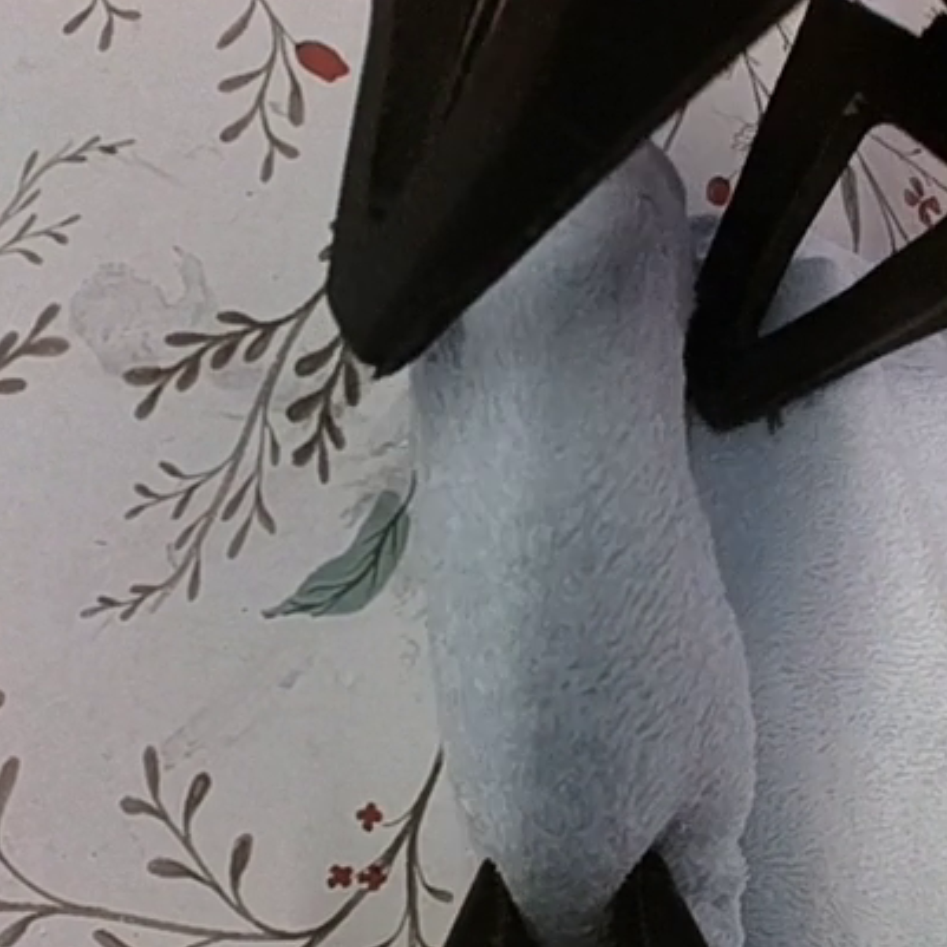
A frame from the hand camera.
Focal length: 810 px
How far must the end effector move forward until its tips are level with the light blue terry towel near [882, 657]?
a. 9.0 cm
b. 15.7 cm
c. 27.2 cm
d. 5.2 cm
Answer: d. 5.2 cm
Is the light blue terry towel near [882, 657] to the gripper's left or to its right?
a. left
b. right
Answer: b. right
